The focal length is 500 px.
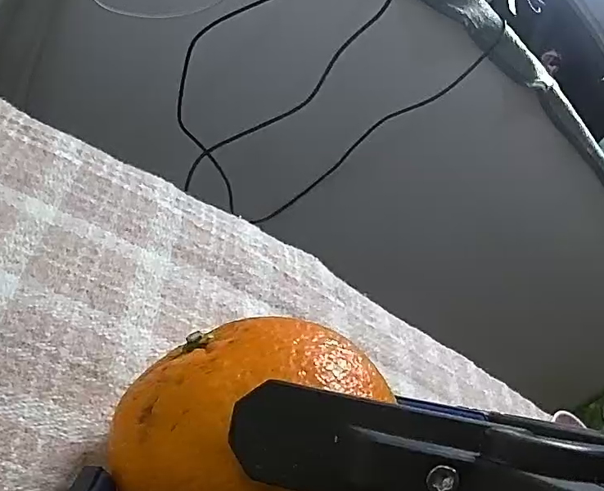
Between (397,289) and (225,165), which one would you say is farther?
(397,289)

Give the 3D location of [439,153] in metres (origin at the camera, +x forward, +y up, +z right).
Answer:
(0.542, 0.106, 0.153)

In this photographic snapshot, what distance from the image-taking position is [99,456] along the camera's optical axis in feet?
0.395

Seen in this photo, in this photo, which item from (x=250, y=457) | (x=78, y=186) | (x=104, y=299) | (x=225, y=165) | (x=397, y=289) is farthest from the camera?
(x=397, y=289)

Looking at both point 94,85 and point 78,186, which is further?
point 94,85

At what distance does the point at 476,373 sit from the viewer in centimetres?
33.1

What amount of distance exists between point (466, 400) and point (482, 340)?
50.9 cm

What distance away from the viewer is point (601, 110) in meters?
1.274

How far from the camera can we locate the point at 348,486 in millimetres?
74

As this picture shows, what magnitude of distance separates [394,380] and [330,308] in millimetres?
49

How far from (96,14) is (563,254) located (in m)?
0.645

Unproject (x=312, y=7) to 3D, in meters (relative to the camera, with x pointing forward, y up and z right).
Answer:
(0.419, 0.216, 0.013)

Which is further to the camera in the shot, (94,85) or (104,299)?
(94,85)

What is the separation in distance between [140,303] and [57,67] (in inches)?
15.04

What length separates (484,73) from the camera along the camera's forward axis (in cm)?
48.0

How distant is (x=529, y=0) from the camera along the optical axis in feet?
1.799

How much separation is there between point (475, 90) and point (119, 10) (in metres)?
0.356

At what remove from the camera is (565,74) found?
120.1 cm

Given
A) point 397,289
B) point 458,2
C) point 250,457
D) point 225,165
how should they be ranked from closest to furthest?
point 250,457 → point 458,2 → point 225,165 → point 397,289

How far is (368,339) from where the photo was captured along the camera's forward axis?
256 millimetres

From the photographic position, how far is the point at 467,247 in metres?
0.635

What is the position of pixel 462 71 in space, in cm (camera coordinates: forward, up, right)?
(47.6, 18.2, 16.4)

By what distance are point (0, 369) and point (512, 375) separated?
34.54 inches
